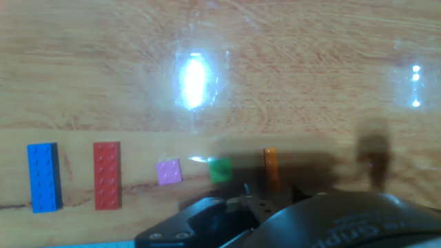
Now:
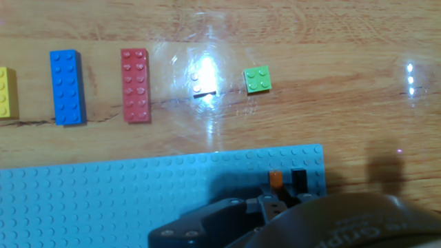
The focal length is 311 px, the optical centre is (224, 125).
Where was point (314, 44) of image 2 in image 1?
[274, 134]
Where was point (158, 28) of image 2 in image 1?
[130, 119]
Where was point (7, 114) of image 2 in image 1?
out of view
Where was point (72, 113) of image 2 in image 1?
[48, 202]
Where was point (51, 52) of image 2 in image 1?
[29, 146]
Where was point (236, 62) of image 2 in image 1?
[202, 150]
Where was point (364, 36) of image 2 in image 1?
[321, 127]
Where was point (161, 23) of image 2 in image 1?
[132, 114]
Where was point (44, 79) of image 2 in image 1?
[23, 166]
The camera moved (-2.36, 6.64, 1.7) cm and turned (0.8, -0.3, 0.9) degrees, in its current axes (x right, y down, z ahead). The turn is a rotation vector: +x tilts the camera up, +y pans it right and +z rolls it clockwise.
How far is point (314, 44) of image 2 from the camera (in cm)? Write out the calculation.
In image 1: (274, 134)
Lens distortion: small
With the camera's turn undone = (274, 134) rotated by (-0.8, 0.3, -0.9) degrees = (276, 138)
Parallax in y = 138 - 44 = 94 px
Pixels from centre = 138 - 125 = 13 px
Depth = (focal length × move down - pixels from centre × move ahead) / parallax = (311 × 6.64 - 13 × 1.7) / 94 = (2065.04 - 22.1) / 94 = 2042.94 / 94 = 21.7 cm
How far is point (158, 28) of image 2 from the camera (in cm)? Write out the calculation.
In image 1: (130, 119)
Lens distortion: small
With the camera's turn undone = (130, 119) rotated by (-0.8, 0.3, -0.9) degrees = (132, 125)
Parallax in y = 125 - 28 = 97 px
Pixels from centre = 125 - 125 = 0 px
Depth = (focal length × move down - pixels from centre × move ahead) / parallax = (311 × 6.64 - 0 × 1.7) / 97 = (2065.04 - 0) / 97 = 2065.04 / 97 = 21.3 cm
